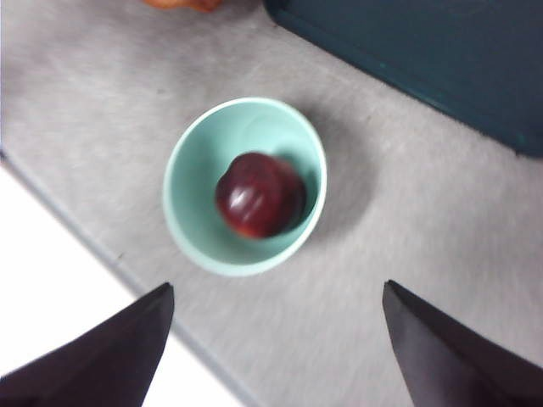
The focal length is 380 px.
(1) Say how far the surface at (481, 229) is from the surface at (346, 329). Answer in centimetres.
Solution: 11.7 centimetres
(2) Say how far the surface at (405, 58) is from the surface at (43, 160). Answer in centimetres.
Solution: 36.2 centimetres
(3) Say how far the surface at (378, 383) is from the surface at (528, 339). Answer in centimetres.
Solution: 10.0 centimetres
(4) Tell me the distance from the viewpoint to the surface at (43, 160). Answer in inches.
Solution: 15.7 inches
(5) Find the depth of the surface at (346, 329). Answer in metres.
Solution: 0.280 metres
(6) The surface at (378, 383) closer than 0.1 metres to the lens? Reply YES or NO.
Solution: NO
